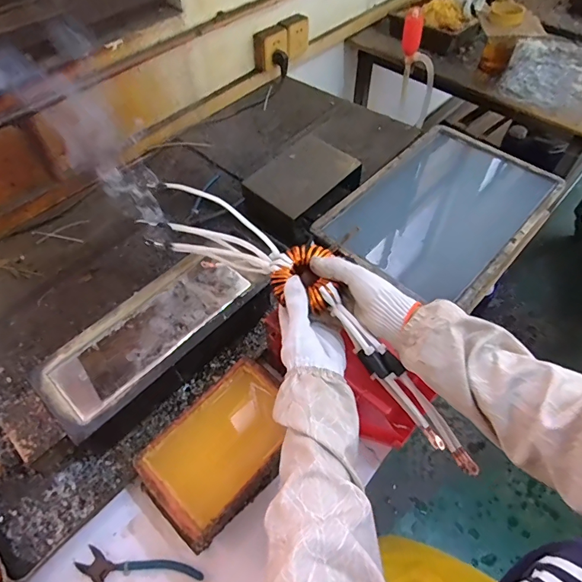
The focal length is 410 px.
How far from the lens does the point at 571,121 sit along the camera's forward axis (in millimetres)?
1038

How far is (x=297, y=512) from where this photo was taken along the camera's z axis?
0.34 m

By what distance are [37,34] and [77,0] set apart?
0.617 feet

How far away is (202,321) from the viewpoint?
60.2 centimetres

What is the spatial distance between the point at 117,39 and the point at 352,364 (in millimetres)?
796

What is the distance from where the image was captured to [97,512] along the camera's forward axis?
53.3 cm

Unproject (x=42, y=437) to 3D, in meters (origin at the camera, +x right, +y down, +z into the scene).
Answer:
(-0.316, 0.186, 0.519)

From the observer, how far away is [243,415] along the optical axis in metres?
0.56

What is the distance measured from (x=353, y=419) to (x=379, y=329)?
0.370 feet

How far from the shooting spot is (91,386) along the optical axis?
0.55 meters

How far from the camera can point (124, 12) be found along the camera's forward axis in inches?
31.80

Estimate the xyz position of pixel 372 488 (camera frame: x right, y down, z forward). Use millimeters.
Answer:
(250, 606, 1257)

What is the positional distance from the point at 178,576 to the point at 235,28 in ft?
3.71

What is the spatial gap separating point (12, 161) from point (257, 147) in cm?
51.8

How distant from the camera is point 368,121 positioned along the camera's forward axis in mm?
1044

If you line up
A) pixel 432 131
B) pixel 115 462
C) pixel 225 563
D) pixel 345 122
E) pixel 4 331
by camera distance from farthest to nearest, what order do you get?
pixel 345 122 > pixel 432 131 > pixel 4 331 > pixel 115 462 > pixel 225 563

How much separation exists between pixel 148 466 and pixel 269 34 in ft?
3.50

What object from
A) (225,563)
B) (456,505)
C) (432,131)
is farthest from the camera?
(456,505)

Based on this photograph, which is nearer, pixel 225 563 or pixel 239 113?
pixel 225 563

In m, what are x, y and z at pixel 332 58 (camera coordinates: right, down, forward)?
(0.141, -0.789, 1.384)

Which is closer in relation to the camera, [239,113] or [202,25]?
[202,25]

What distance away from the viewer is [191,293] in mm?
635

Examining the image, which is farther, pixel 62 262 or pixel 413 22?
pixel 413 22
